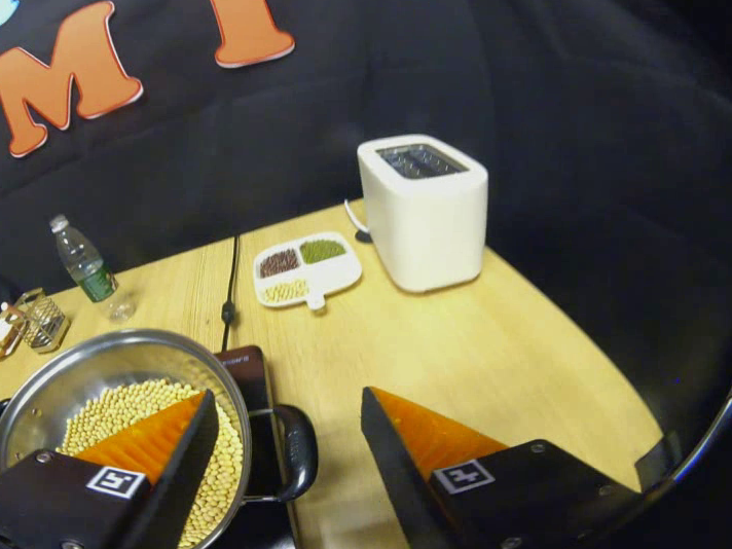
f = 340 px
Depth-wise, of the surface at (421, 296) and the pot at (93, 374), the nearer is the pot at (93, 374).
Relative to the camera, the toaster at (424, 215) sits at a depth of 32.6 cm.
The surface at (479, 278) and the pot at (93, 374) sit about 47.5 cm from each other.
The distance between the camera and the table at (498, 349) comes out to 32.3 cm.
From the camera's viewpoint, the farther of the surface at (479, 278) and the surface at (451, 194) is the surface at (479, 278).
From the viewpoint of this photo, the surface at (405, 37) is 52.0 cm away.
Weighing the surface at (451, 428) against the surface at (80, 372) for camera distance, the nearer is the surface at (451, 428).
